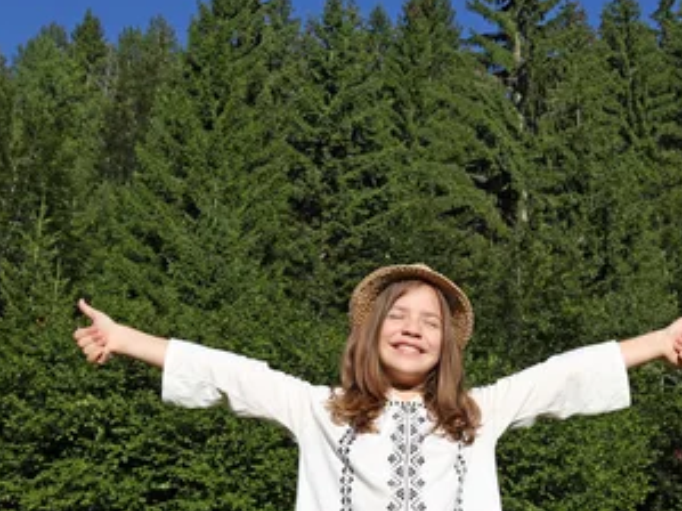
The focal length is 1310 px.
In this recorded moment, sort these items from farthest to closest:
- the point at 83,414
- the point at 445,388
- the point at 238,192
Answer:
the point at 238,192, the point at 83,414, the point at 445,388

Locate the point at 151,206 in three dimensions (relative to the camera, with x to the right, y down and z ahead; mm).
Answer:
(-4687, -1223, 32993)

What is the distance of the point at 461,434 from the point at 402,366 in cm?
24

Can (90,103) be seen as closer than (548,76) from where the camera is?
No

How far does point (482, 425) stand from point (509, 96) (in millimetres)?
34314

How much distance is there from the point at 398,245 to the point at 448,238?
1.25 meters

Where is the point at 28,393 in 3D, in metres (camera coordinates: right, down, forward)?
(-5.68, 2.51, 24.43)

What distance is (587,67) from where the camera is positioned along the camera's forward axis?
1375 inches

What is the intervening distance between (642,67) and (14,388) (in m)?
24.7

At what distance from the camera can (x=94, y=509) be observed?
23574 mm

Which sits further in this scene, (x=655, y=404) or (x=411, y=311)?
(x=655, y=404)

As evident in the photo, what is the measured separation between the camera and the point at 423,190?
117ft

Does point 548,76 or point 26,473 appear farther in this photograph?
point 548,76

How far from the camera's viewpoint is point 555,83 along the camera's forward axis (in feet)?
117

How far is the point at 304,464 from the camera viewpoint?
3520 mm

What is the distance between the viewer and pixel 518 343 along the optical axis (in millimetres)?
26241

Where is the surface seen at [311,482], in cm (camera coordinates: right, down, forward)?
(-8, 59, 345)

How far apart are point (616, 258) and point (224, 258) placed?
8679mm

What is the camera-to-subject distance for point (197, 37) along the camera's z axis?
35747mm

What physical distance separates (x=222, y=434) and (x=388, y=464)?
18218mm

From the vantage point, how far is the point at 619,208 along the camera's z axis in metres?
28.2

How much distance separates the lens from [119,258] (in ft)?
105

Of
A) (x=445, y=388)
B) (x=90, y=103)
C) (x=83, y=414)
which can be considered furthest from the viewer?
(x=90, y=103)
